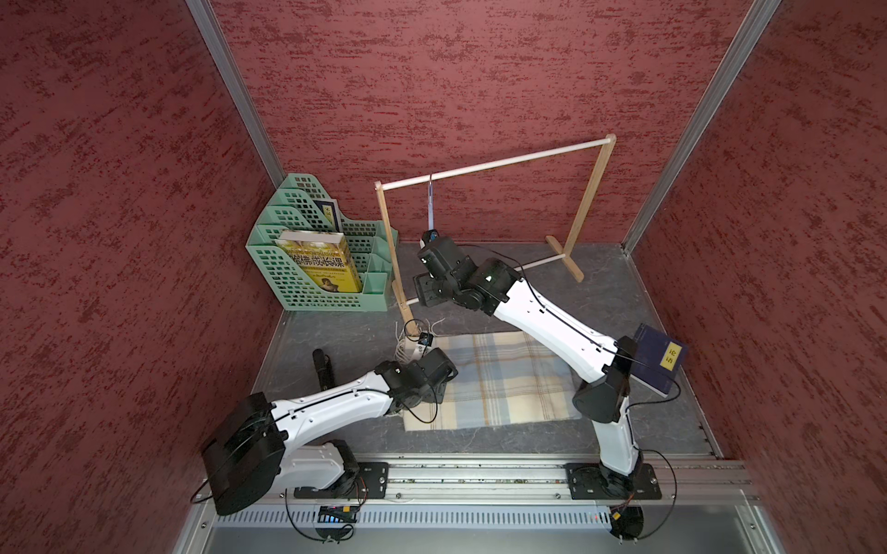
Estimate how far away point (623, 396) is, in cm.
55.9
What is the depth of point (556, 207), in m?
1.142
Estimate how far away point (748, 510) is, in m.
0.730
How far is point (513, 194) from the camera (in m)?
1.112
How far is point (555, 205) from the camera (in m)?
1.140
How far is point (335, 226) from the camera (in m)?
1.142
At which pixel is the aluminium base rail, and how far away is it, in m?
(414, 482), 0.769 m
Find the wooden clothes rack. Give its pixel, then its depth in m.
(568, 257), 1.179 m
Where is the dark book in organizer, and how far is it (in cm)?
(329, 208), 110.4 cm
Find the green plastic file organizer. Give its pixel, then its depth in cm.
(310, 256), 89.6 cm
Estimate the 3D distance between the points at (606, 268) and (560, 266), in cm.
16.1
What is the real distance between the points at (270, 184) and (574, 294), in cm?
102.5
